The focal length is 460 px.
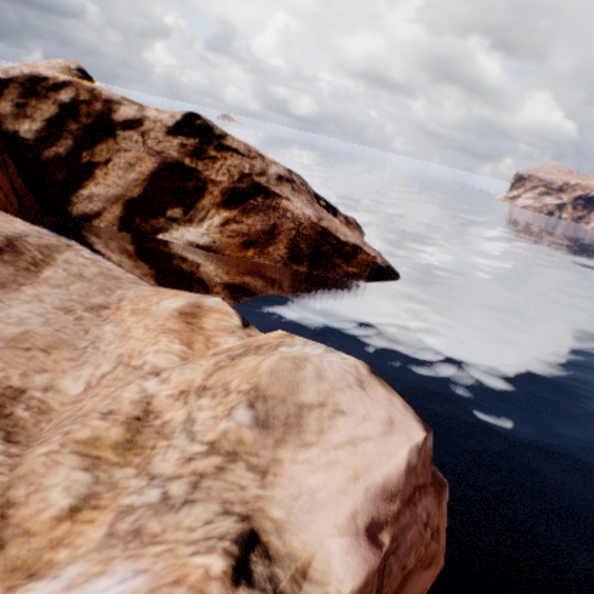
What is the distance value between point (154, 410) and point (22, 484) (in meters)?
1.92

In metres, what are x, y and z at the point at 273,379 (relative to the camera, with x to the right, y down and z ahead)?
(-0.33, 1.19, 6.44)

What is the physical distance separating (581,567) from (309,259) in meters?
28.7

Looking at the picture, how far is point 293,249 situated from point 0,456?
33.5 m

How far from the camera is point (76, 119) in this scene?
3898 cm

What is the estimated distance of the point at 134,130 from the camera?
3930 cm

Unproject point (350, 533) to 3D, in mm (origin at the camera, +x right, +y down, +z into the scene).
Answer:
(623, 2741, 4981)

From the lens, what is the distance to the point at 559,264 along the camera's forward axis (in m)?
68.8

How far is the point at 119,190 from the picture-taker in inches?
1524

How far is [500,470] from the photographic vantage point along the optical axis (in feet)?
59.5

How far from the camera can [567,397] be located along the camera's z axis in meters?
26.1

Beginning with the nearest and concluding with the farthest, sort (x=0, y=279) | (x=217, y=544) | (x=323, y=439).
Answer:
(x=217, y=544) → (x=323, y=439) → (x=0, y=279)

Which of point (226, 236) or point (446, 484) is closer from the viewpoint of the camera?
point (446, 484)

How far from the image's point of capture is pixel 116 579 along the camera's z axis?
3.78 metres

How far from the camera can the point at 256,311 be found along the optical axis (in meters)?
28.6

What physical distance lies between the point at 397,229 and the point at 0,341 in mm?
63176

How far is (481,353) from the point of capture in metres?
29.8

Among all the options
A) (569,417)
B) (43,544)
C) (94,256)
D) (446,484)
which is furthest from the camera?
(569,417)

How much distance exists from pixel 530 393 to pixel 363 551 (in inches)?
971

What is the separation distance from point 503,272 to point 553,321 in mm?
16226

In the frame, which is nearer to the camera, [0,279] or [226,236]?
[0,279]

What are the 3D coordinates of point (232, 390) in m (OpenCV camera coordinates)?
(-0.95, 1.40, 6.68)

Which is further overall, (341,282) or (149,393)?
(341,282)
